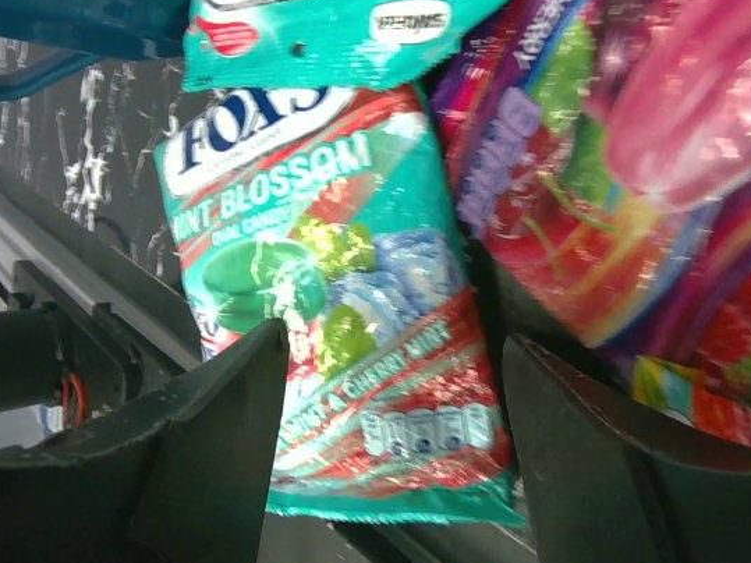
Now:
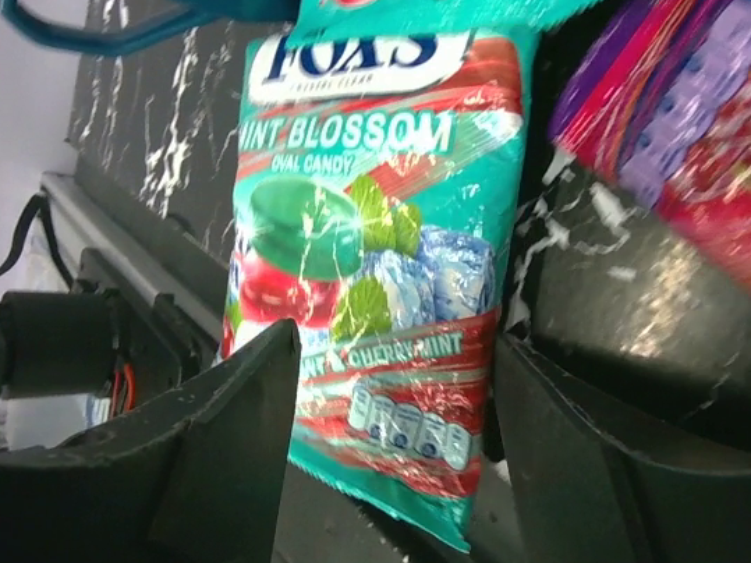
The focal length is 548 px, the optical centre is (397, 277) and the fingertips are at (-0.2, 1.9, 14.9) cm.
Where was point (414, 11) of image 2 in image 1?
[282, 65]
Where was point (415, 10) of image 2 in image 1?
[283, 64]
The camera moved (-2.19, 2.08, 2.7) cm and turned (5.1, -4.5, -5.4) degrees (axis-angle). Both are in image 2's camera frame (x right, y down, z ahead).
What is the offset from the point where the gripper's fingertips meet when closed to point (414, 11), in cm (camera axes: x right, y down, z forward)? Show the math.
In image 1: (282, 65)
Lens distortion: small
Corrected for the turn = (282, 65) rotated by (-5.1, 4.5, 5.4) degrees = (346, 114)
Disparity in y = 114 - 11 = 103 px
Pixels from centre = 114 - 277 = -163 px
Depth = (focal length × move down - pixels from centre × move ahead) / disparity = (548 × 2.08 - (-163) × 2.7) / 103 = (1139.84 - (-440.1)) / 103 = 1579.94 / 103 = 15.3 cm
Right of the camera = (x - centre x) × depth / focal length = (414 - 397) × 15.3 / 548 = 0.5 cm
Down from the camera = (y - centre y) × depth / focal length = (11 - 277) × 15.3 / 548 = -7.4 cm
From the fingertips = (right, down, depth) - fingertips = (0.5, -7.4, 15.3) - (-0.2, 1.9, 14.9) = (0.7, -9.3, 0.4) cm
Would closing now pinch that exact spot? no
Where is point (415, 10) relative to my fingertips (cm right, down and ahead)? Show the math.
In image 1: (283, 64)
Lens distortion: small
Corrected for the turn = (283, 64) rotated by (-5.1, 4.5, 5.4) degrees = (347, 113)
Disparity in y = 113 - 10 = 103 px
Pixels from centre = 113 - 277 = -164 px
Depth = (focal length × move down - pixels from centre × move ahead) / disparity = (548 × 2.08 - (-164) × 2.7) / 103 = (1139.84 - (-442.8)) / 103 = 1582.64 / 103 = 15.4 cm
Right of the camera = (x - centre x) × depth / focal length = (415 - 397) × 15.4 / 548 = 0.5 cm
Down from the camera = (y - centre y) × depth / focal length = (10 - 277) × 15.4 / 548 = -7.5 cm
From the fingertips = (right, down, depth) - fingertips = (0.5, -7.5, 15.4) - (-0.2, 1.9, 14.9) = (0.7, -9.4, 0.5) cm
Would closing now pinch that exact spot? no
